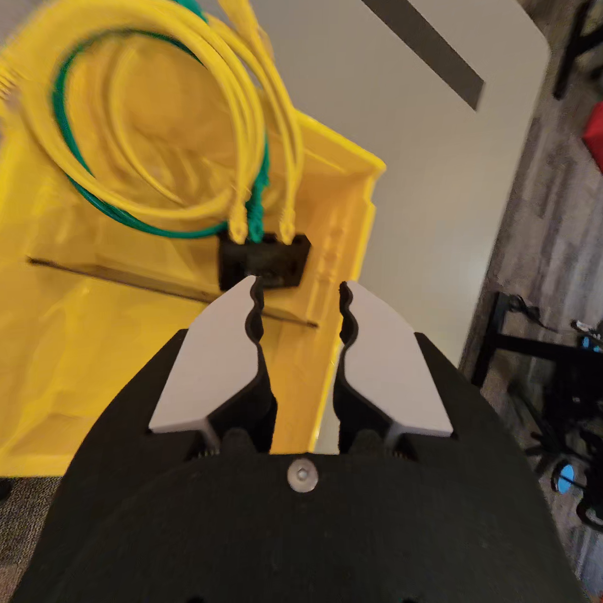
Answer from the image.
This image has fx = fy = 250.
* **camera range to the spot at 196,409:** 0.06 m
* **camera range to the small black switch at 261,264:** 0.23 m
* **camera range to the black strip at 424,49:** 0.34 m
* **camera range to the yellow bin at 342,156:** 0.20 m
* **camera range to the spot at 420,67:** 0.34 m
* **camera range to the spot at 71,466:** 0.05 m
